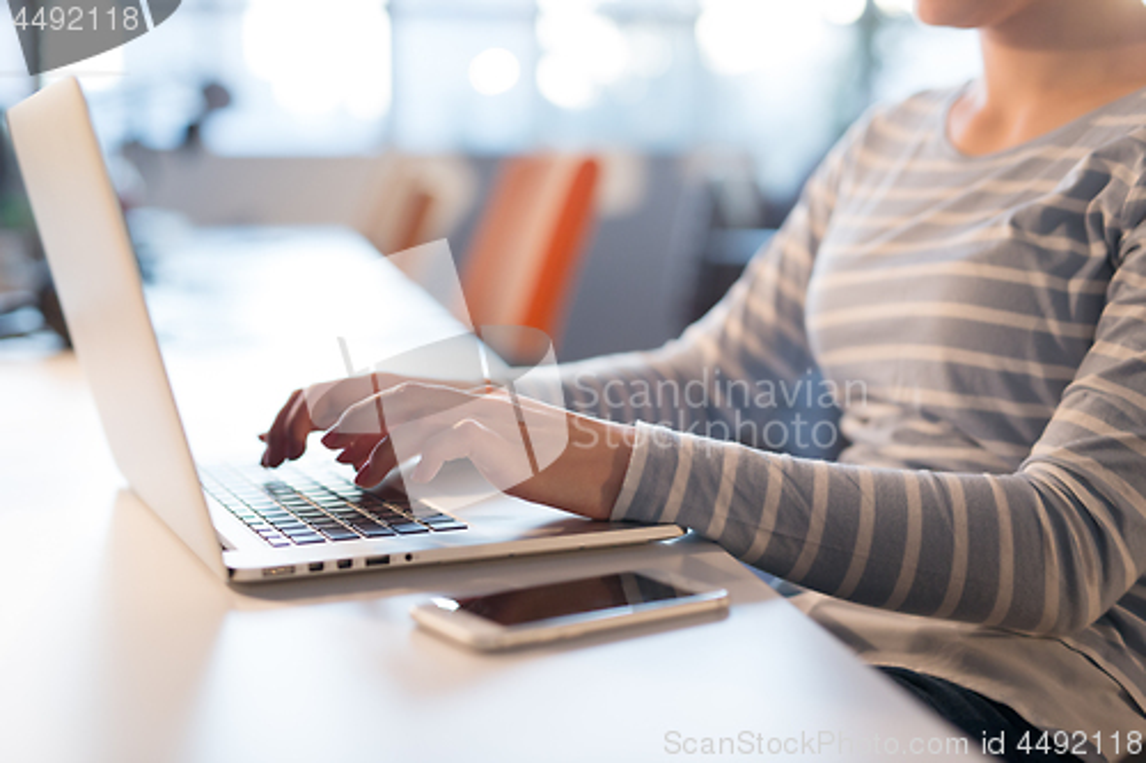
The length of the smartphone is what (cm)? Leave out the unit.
13
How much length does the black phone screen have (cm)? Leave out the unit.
10
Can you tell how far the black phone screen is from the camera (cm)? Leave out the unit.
57
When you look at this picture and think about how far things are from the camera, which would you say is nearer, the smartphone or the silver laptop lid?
smartphone
